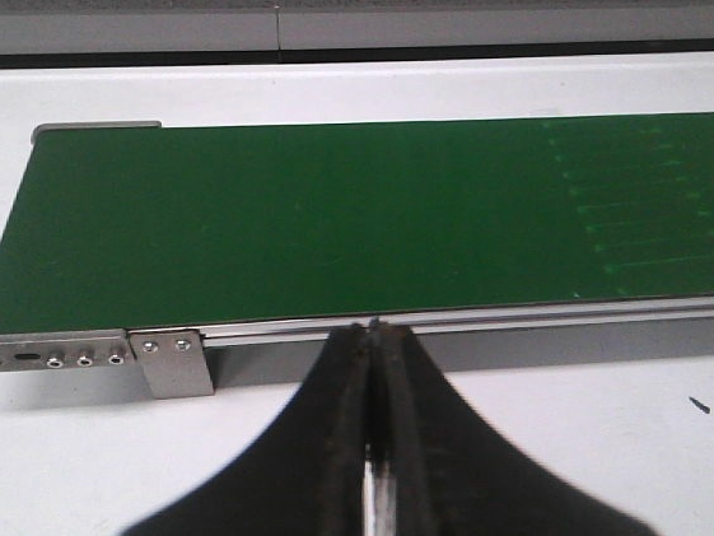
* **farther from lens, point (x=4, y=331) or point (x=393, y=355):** Point (x=4, y=331)
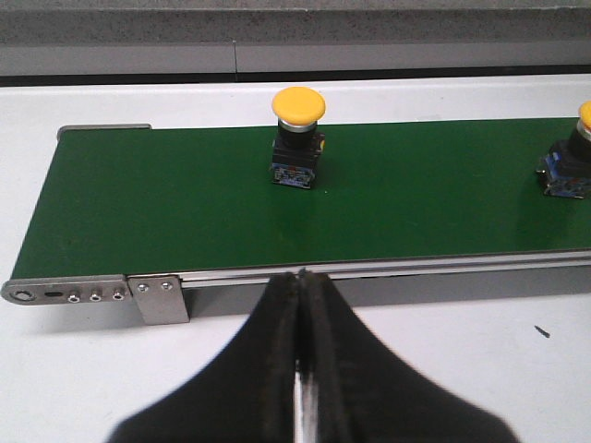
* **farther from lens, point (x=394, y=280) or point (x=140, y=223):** Point (x=394, y=280)
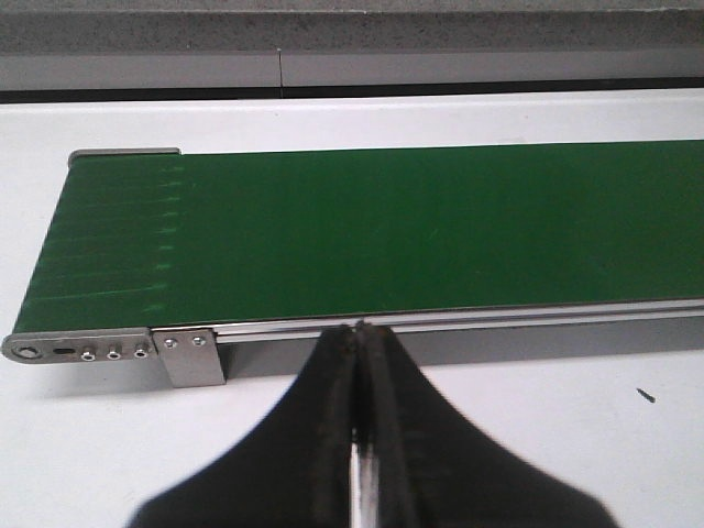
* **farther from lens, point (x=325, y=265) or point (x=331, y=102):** Point (x=331, y=102)
